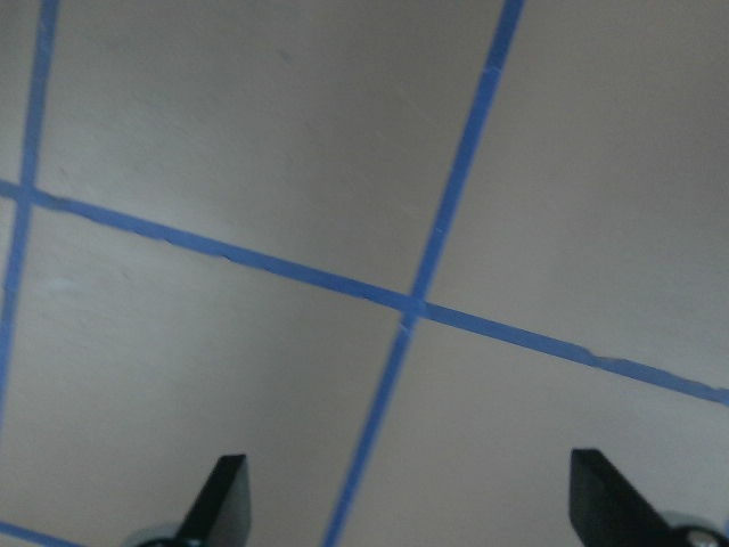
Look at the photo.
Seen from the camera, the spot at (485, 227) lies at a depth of 29.9 cm.
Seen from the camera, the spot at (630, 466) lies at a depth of 32.9 cm.
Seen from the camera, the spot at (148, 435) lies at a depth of 34.2 cm.
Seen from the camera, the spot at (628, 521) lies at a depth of 11.2 cm.
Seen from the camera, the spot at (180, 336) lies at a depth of 32.5 cm.
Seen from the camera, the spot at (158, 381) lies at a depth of 33.3 cm.
